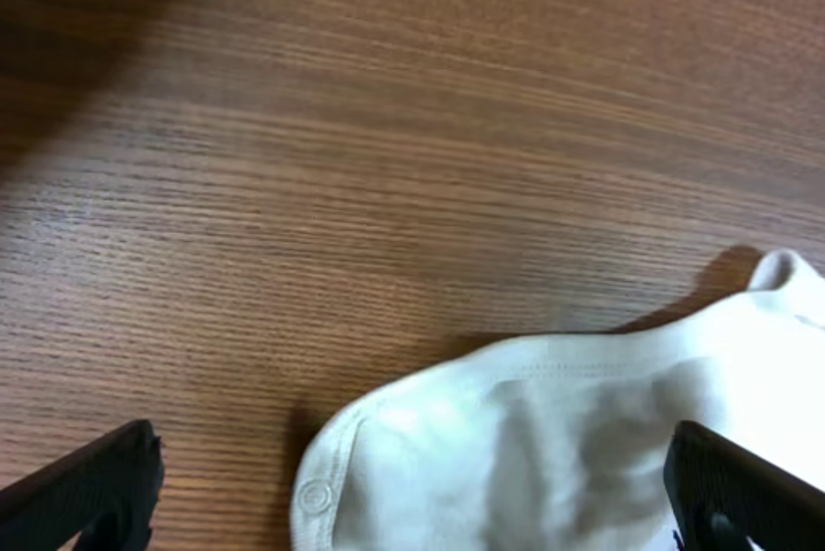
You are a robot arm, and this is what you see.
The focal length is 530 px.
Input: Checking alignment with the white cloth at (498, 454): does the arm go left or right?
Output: Right for the white cloth.
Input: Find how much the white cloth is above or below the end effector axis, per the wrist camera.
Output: Target offset 0.054m down.
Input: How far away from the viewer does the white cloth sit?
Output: The camera is 0.164m from the white cloth.
